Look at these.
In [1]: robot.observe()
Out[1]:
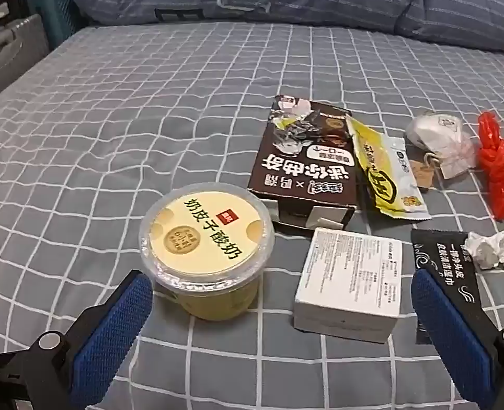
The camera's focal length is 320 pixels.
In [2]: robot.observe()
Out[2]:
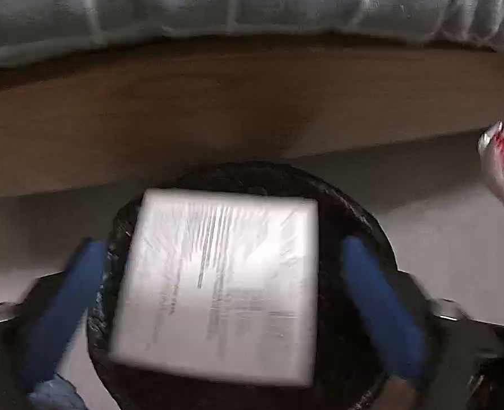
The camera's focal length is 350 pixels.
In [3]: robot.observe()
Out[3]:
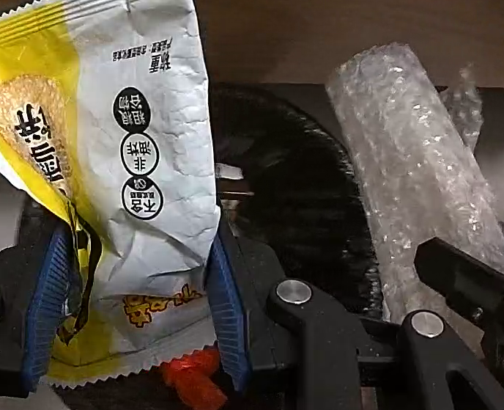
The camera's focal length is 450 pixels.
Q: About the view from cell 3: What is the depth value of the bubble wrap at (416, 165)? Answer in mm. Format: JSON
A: {"answer_mm": 171}
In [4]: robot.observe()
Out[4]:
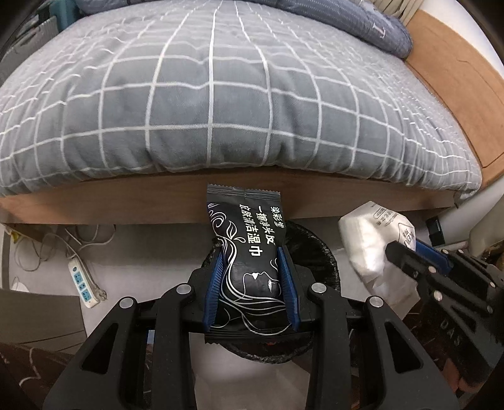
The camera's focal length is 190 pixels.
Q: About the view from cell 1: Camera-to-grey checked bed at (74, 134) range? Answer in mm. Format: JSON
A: {"answer_mm": 415}
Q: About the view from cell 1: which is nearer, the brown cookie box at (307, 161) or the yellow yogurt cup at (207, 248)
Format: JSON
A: {"answer": "yellow yogurt cup"}
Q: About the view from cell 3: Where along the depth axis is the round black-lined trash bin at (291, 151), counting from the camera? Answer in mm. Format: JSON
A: {"answer_mm": 393}
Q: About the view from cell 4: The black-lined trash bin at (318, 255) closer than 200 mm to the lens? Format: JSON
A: {"answer": false}
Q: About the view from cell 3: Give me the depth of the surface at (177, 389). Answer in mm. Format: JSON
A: {"answer_mm": 355}
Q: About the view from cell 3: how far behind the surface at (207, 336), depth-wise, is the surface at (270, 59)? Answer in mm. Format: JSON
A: {"answer_mm": 190}
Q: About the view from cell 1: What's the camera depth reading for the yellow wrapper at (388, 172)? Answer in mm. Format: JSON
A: {"answer_mm": 305}
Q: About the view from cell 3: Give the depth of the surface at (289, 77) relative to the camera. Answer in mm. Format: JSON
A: {"answer_mm": 355}
